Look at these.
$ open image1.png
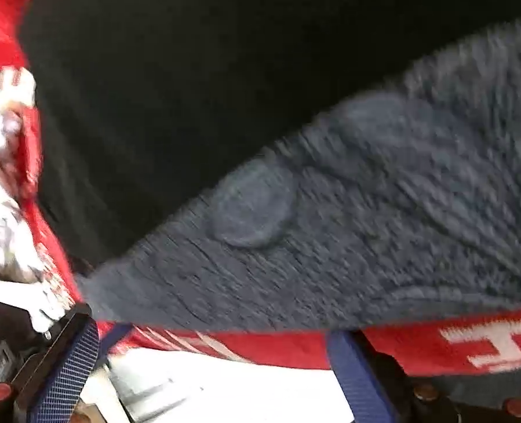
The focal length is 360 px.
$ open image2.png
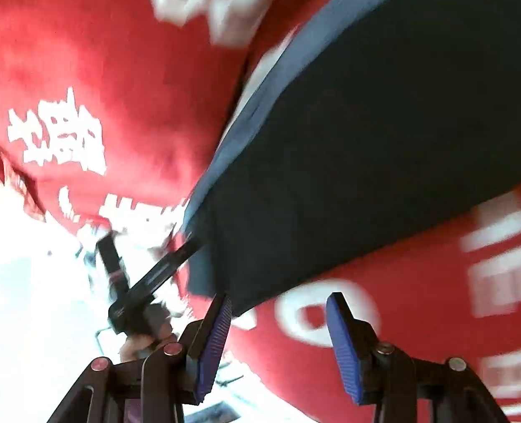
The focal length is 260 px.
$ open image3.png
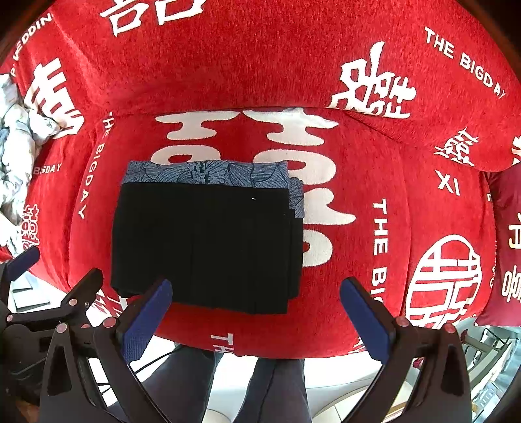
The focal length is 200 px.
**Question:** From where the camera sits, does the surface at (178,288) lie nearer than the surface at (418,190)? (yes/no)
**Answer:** yes

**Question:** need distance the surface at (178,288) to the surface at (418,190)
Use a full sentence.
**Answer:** The straight-line distance between the surface at (178,288) and the surface at (418,190) is 574 millimeters.

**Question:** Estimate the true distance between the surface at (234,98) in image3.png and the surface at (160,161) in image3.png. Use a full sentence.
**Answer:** The straight-line distance between the surface at (234,98) in image3.png and the surface at (160,161) in image3.png is 217 millimeters.

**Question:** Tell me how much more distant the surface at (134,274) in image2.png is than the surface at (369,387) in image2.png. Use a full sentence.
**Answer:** From the camera, the surface at (134,274) in image2.png is more distant than the surface at (369,387) in image2.png by 797 millimeters.

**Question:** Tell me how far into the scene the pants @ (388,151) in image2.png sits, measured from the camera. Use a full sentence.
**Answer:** The photo places the pants @ (388,151) in image2.png at a depth of 140 millimeters.

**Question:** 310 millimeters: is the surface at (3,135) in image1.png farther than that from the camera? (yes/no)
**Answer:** yes

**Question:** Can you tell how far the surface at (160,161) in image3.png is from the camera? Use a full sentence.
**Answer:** The camera is separated from the surface at (160,161) in image3.png by 405 millimeters.

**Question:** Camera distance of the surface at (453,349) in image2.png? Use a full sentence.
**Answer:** The depth of the surface at (453,349) in image2.png is 108 millimeters.

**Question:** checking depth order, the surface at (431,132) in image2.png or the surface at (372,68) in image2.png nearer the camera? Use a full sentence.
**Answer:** Of the surface at (431,132) in image2.png and the surface at (372,68) in image2.png, the lower depth value goes to the surface at (431,132) in image2.png.

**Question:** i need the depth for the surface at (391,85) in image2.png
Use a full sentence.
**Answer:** From the lens, the surface at (391,85) in image2.png is about 129 millimeters away.

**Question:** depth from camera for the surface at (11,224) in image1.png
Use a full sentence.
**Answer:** Looking through the camera, the surface at (11,224) in image1.png is about 622 millimeters away.

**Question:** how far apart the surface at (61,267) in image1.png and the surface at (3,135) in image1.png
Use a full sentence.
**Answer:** The surface at (61,267) in image1.png and the surface at (3,135) in image1.png sit about 324 millimeters from each other.

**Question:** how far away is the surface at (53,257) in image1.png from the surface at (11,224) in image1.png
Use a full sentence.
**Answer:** The surface at (11,224) in image1.png and the surface at (53,257) in image1.png are 158 millimeters apart.

